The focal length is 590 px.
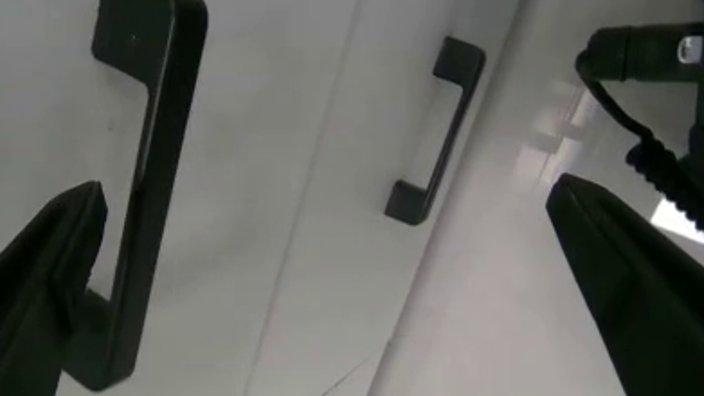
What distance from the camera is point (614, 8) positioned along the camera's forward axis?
1.432 ft

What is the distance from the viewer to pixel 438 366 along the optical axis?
1.734ft

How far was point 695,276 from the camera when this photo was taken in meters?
0.10

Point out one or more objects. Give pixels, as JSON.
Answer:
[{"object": "handle", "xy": [139, 173]}]

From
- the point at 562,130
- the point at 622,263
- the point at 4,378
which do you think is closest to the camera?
the point at 4,378

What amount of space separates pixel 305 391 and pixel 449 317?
186mm

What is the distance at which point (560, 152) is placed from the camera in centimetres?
46.2

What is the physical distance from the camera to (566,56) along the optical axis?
0.46 metres

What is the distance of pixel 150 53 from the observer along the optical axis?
12.2 cm

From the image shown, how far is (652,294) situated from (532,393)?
0.44 meters

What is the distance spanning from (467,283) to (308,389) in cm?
18.7

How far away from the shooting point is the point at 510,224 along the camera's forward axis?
0.48 meters

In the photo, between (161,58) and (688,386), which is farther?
(161,58)

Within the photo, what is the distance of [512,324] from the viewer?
0.50 m

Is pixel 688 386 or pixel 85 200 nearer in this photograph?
pixel 688 386

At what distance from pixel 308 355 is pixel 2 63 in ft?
0.92

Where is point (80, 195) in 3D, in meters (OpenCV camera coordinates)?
(-0.053, -0.001, 0.110)

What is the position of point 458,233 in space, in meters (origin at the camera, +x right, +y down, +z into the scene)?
(0.087, 0.030, 0.503)
